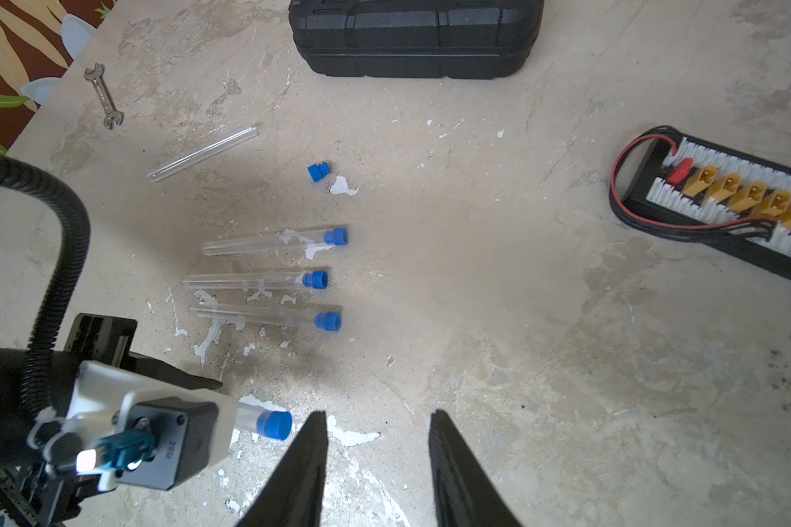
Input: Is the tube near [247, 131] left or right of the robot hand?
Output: left
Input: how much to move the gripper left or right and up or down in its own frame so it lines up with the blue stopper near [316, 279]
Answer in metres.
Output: left: 0.056 m, then down: 0.053 m
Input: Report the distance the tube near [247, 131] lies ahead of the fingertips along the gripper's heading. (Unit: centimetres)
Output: around 32.3 cm
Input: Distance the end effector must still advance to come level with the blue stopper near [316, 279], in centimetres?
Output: around 17.6 cm
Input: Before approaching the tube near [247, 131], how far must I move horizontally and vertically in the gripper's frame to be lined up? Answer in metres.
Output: left: 0.157 m, then up: 0.052 m
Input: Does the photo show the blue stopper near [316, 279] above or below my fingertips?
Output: above
